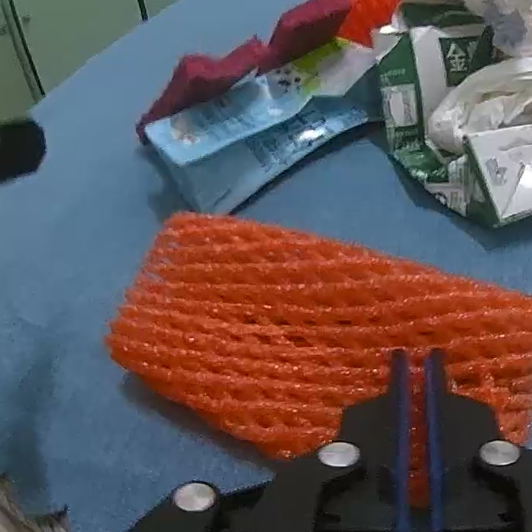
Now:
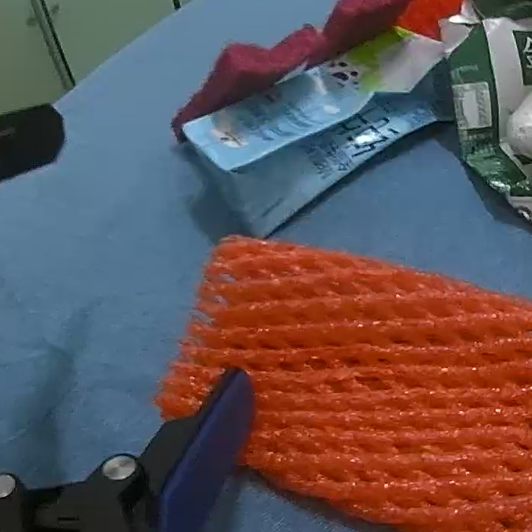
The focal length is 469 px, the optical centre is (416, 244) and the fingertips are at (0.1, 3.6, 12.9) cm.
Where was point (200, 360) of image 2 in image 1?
[147, 312]
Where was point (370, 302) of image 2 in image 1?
[296, 268]
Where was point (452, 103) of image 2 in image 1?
[381, 104]
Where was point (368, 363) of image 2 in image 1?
[295, 323]
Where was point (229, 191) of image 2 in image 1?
[184, 183]
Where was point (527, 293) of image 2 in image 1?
[438, 264]
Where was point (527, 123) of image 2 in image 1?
[443, 118]
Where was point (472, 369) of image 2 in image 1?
[385, 328]
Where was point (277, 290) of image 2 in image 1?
[217, 256]
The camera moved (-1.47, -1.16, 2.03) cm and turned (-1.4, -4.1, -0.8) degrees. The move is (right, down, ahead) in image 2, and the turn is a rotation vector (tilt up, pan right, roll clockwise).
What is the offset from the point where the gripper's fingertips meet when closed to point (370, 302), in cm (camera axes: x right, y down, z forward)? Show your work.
Same point in image 1: (296, 268)
Lens distortion: small
With the camera's turn undone = (296, 268) rotated by (1.4, 4.1, 0.8) degrees = (331, 255)
Shift in y = 255 - 302 = -47 px
Pixels from centre = 255 - 244 = 11 px
Depth = (focal length * move down - pixels from centre * move ahead) / shift = (469 * (-1.16) - 11 * 2.03) / (-47) = (-544.04 - 22.33) / (-47) = -566.37 / (-47) = 12.1 cm
Right of the camera = (x - centre x) * depth / focal length = (370 - 416) * 12.1 / 469 = -1.2 cm
Down from the camera = (y - centre y) * depth / focal length = (302 - 244) * 12.1 / 469 = 1.5 cm
From the fingertips = (right, down, depth) - fingertips = (-1.2, 1.5, 12.1) - (0.1, 3.6, 12.9) = (-1.3, -2.1, -0.8) cm
Would the fingertips close on that exact spot? no
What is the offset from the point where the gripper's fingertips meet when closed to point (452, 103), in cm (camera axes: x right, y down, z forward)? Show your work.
Same point in image 1: (381, 104)
Lens distortion: too large to triangulate
Estimated depth: about 19.9 cm
Right of the camera: about 1.6 cm
Down from the camera: about -6.2 cm
From the fingertips = (right, down, depth) - fingertips = (1.6, -6.2, 19.9) - (0.1, 3.6, 12.9) = (1.5, -9.8, 7.0) cm
Would the fingertips close on that exact spot? no
